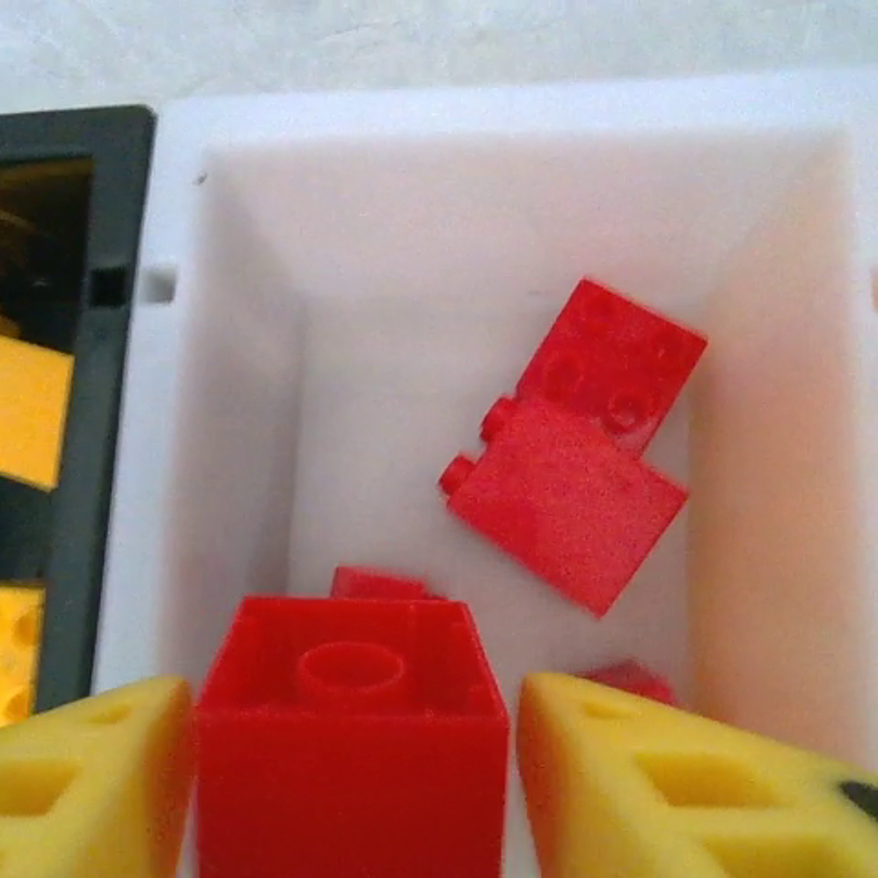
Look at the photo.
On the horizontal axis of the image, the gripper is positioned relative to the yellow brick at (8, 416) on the right.
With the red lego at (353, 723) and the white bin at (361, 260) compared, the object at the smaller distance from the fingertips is the red lego.
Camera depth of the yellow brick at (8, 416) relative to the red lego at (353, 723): farther.
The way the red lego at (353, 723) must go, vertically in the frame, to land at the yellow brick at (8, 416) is up.
